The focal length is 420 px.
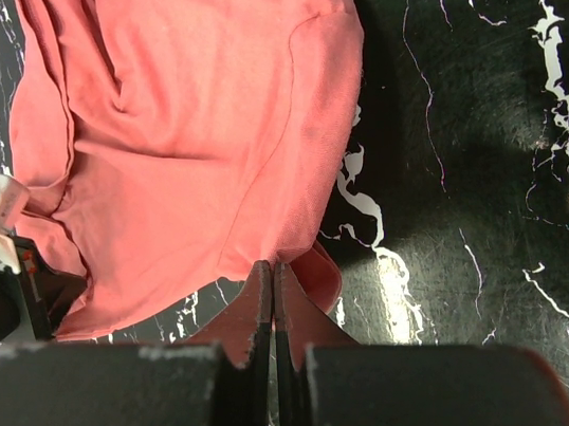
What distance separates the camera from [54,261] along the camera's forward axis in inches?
17.16

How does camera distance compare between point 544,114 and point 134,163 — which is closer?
point 544,114

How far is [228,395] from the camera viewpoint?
0.154 ft

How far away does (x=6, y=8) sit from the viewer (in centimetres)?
46.0

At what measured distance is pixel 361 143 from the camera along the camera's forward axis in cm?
26.1

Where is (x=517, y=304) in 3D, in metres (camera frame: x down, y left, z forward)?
(0.051, -0.128, 0.227)

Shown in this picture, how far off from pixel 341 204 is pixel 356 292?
6.0 cm

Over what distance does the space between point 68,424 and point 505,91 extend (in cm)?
23.8

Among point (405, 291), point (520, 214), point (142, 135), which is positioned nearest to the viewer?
point (520, 214)

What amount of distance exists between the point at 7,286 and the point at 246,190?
207 mm

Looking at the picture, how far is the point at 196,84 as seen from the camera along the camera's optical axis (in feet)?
1.052

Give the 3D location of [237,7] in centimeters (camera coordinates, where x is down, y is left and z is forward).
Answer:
(-14.2, 3.3, 28.6)

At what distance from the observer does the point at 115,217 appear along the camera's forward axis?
15.71 inches

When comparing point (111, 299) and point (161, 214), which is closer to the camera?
point (161, 214)

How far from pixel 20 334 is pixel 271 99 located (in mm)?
278

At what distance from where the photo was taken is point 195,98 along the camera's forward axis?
12.75 inches

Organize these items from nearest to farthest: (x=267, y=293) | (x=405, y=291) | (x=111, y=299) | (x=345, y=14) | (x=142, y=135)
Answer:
(x=267, y=293), (x=345, y=14), (x=405, y=291), (x=142, y=135), (x=111, y=299)

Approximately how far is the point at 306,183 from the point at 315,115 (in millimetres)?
33

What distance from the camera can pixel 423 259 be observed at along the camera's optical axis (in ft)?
0.826

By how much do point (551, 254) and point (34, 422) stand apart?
242 mm

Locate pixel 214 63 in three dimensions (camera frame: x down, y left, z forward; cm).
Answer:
(-11.1, 5.2, 30.8)

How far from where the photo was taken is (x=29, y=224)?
43.5 cm

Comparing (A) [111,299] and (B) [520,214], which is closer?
(B) [520,214]
